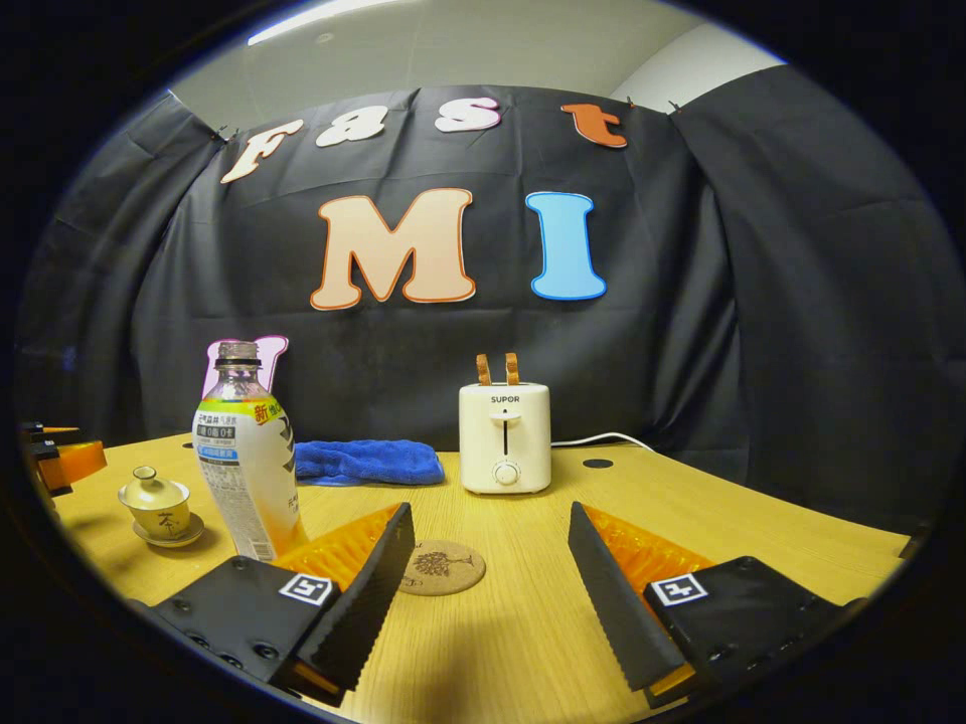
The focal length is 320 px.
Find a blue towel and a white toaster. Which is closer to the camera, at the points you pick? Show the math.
Blue towel: at (360, 461), depth ~ 51.5 cm
White toaster: at (503, 410), depth ~ 42.4 cm
Depths: 42.4 < 51.5
Closer to the camera: white toaster
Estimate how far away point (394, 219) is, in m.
0.76
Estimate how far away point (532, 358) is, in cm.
83.8
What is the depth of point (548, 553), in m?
0.26
